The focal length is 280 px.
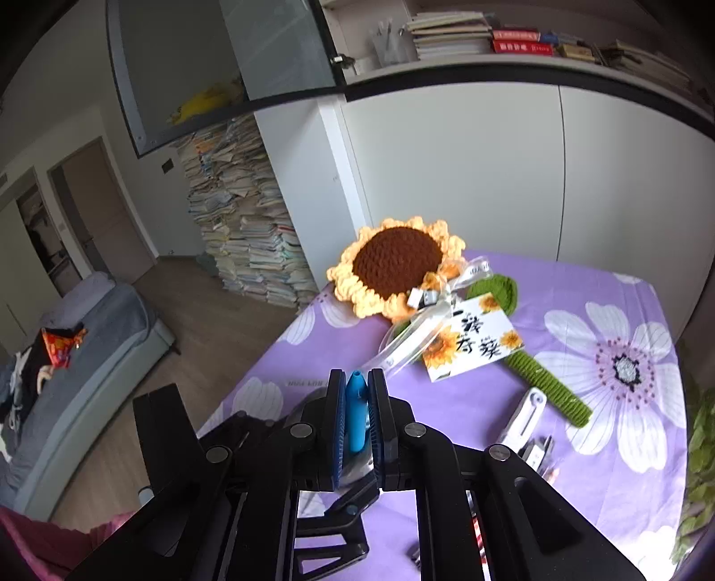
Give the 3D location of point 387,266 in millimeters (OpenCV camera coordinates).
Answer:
(42, -51, 356)

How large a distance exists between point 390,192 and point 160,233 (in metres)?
3.071

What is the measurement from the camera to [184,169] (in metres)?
1.076

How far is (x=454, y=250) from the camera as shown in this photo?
371mm

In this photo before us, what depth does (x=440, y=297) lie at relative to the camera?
310 mm

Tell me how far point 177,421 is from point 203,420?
107.1 cm

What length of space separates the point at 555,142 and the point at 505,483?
618mm

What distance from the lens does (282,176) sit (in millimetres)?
723

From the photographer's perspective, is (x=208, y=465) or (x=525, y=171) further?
(x=525, y=171)

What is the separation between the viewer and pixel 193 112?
85.6 centimetres

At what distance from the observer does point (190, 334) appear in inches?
55.30

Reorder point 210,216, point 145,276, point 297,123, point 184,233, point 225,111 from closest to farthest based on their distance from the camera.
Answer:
point 225,111 → point 297,123 → point 210,216 → point 184,233 → point 145,276

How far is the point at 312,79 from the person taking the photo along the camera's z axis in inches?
18.34

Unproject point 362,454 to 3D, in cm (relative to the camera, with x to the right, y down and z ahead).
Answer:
(0.4, 8.9, 14.8)

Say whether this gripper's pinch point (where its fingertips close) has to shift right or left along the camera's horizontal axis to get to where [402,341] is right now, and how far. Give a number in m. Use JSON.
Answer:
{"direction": "right", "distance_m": 0.046}

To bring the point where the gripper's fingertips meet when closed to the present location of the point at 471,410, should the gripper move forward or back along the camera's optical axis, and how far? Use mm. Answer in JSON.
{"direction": "forward", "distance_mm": 113}

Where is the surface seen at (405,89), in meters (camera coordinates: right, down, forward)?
(0.113, -0.489, 0.476)

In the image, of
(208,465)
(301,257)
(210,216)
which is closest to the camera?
(208,465)

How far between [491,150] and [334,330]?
492 mm

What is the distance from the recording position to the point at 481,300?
0.305 metres

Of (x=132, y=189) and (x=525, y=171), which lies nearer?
(x=525, y=171)

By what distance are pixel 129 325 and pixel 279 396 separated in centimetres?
121.4

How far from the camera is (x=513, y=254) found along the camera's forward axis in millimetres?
600

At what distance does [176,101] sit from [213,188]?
1.878 ft

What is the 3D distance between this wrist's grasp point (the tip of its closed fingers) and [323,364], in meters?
0.218

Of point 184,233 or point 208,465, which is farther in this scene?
point 184,233

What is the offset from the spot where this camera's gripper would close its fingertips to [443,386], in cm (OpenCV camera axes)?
(9.2, 4.9, 14.4)
